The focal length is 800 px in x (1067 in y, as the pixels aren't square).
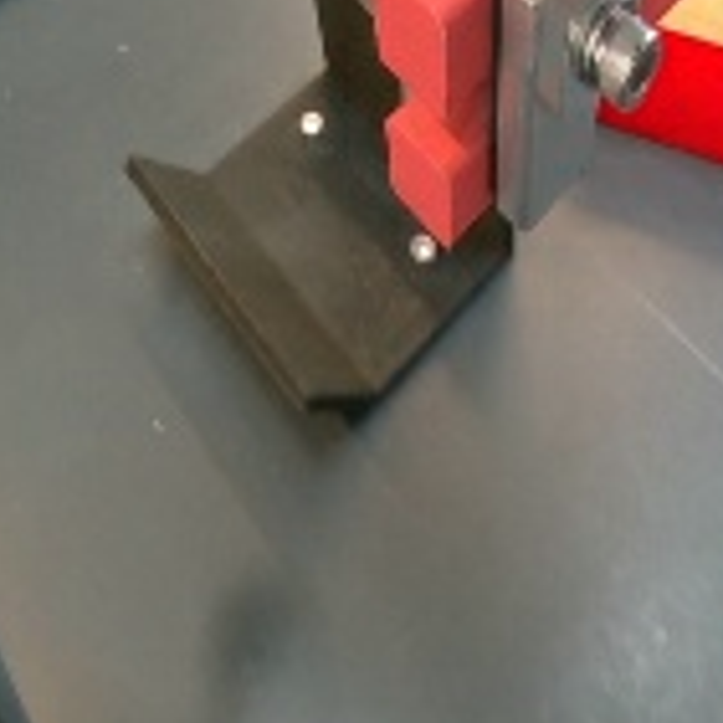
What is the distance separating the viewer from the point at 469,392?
310 millimetres

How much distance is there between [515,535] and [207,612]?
0.110 metres

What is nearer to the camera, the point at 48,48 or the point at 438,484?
the point at 438,484

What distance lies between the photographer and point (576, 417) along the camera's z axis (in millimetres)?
299

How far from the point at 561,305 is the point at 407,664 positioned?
0.123m

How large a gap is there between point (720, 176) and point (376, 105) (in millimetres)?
154

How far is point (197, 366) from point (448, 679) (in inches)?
5.44

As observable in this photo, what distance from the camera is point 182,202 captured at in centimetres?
32.9

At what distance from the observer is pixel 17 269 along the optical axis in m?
0.367

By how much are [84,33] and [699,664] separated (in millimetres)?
366

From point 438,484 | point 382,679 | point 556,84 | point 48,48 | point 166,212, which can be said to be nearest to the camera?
point 556,84

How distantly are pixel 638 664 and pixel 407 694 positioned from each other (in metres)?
0.077

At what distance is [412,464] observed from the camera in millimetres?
302

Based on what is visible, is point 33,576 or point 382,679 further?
point 33,576

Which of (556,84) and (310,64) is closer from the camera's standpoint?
(556,84)

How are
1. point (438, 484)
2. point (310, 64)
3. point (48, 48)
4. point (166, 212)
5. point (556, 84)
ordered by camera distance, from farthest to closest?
point (48, 48) > point (310, 64) > point (166, 212) > point (438, 484) > point (556, 84)

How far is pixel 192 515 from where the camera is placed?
30.8cm

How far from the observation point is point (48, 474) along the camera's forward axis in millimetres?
324

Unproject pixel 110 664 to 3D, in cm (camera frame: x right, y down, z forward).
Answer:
(-8.4, 7.7, 29.0)

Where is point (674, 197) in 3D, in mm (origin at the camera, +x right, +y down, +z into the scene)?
(136, -53, 331)

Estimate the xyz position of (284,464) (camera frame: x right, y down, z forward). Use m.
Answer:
(-0.028, 0.029, 0.310)

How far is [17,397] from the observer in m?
0.340

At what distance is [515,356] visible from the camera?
313mm
